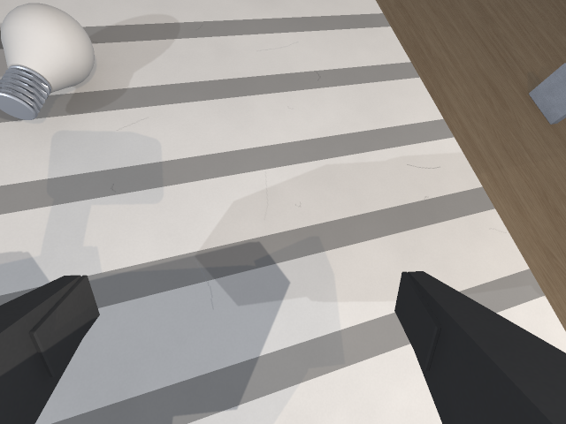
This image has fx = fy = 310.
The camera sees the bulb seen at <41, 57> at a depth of 14cm.
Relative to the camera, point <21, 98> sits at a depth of 13cm.
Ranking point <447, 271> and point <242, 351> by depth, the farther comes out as point <447, 271>.
